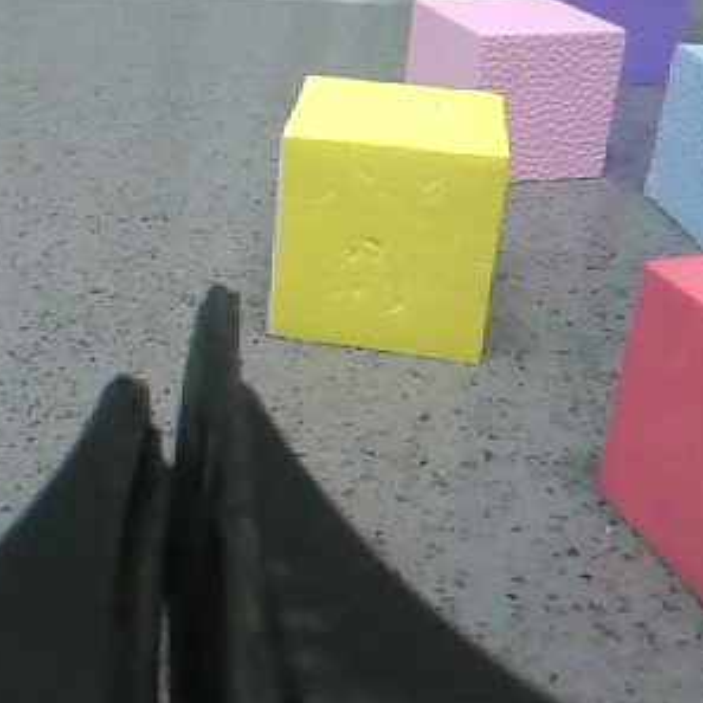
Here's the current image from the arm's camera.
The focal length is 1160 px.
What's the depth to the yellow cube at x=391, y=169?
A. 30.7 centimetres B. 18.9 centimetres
A.
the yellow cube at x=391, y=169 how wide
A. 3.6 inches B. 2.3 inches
B.
